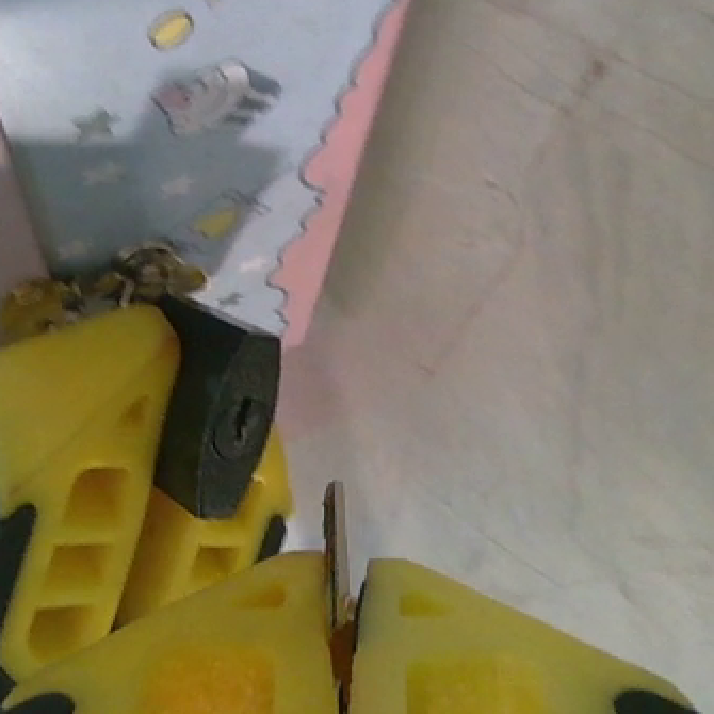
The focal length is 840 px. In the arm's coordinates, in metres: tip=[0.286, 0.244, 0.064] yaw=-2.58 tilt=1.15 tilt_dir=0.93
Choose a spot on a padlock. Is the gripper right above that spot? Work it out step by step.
Padlock: at (216, 412)
Where the gripper would land: (709, 428)
Gap right in the image ≈ -0.044 m
Gap up in the image ≈ -0.017 m
Image right, in the arm's axes = (cos(yaw), sin(yaw)) = (cos(-2.58), sin(-2.58)) = (-0.846, -0.533)
Image up, in the arm's axes = (-sin(yaw), cos(yaw)) = (0.533, -0.846)
Move = gap right × image right + gap up × image up = -0.044 × (-0.846, -0.533) + (-0.017) × (0.533, -0.846) = (0.028, 0.038) m
Goal = tip + move = (0.286, 0.244) + (0.028, 0.038) = (0.314, 0.282) m
Length of the move = √(0.028² + 0.038²) = 0.047 m
Lined up (within 0.02 m)? 0.047 ≥ 0.02, so no
